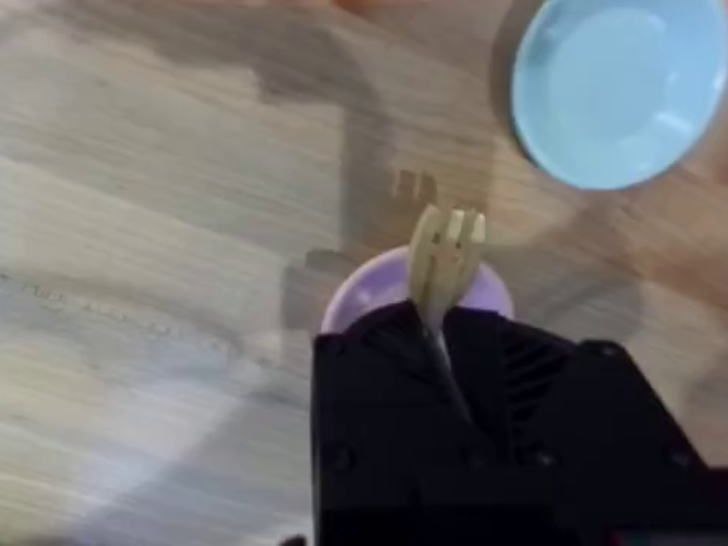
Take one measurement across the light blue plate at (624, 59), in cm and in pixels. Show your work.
Physical size ≈ 7.8 cm
Edges: (513, 94), (721, 94)
Apparent size = 721 - 513 = 208 px
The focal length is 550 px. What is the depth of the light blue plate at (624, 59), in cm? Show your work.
Distance from the camera = focal length × physical size / apparent size = 550 × 7.8 / 208 = 20.6 cm
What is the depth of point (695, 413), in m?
0.266
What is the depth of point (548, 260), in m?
0.231
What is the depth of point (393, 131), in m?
0.208
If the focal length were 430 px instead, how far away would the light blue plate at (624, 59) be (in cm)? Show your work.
Distance from the camera = focal length × physical size / apparent size = 430 × 7.8 / 208 = 16.1 cm
